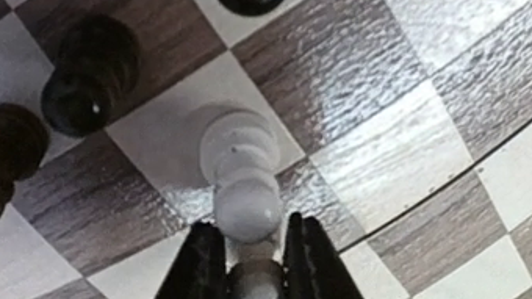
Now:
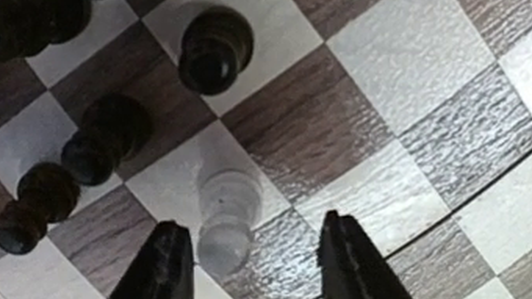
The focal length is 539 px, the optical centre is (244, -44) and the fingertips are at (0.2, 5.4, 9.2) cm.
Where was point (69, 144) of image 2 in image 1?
[53, 82]
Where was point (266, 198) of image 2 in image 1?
[281, 144]
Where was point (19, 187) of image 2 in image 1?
out of view
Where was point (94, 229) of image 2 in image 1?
[64, 186]
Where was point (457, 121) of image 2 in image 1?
[490, 62]
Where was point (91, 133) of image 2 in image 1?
[81, 67]
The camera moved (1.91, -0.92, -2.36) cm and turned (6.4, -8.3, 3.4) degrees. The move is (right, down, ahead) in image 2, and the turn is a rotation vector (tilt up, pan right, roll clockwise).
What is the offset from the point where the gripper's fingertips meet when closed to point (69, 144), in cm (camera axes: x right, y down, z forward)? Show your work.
Match in image 1: (53, 82)
Lens distortion: too large to triangulate
Estimated depth ≈ 9.9 cm
Right of the camera ≈ -3.5 cm
Down from the camera ≈ 3.7 cm
From the fingertips = (right, down, depth) − fingertips = (-3.5, 3.7, 9.9) − (0.2, 5.4, 9.2) = (-3.7, -1.7, 0.7) cm
Is that point where the fingertips would close? maybe
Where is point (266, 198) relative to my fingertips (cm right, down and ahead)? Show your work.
Match in image 1: (281, 144)
Lens distortion: large, but it mostly cancels out here
Corrected for the turn = (281, 144) rotated by (-6.4, 8.3, -3.4) degrees = (378, 215)
Disparity in x = 378 − 266 = 112 px
Pixels from centre = 378 − 244 = 134 px
Depth = (focal length × move right − pixels from centre × move ahead) ÷ disparity = (539 × 1.91 − 134 × (-2.36)) ÷ 112 = (1029.49 − (-316.24)) ÷ 112 = 1345.73 ÷ 112 = 12.0 cm
Right of the camera ≈ 0.5 cm
Down from the camera ≈ 5.8 cm
From the fingertips = (right, down, depth) − fingertips = (0.5, 5.8, 12.0) − (0.2, 5.4, 9.2) = (0.3, 0.4, 2.8) cm
Is that point where the fingertips would close? no
